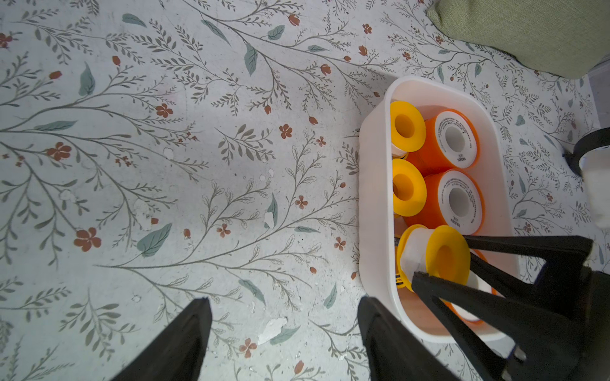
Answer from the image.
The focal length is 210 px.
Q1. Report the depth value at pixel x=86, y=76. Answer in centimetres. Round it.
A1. 20 cm

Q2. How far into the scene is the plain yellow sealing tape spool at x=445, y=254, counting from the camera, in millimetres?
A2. 179 mm

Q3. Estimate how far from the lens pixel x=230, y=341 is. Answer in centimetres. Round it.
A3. 19 cm

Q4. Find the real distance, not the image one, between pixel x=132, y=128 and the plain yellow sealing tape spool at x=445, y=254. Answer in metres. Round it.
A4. 0.30 m

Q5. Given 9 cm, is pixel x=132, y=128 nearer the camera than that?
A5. no

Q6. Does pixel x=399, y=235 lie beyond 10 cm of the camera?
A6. yes

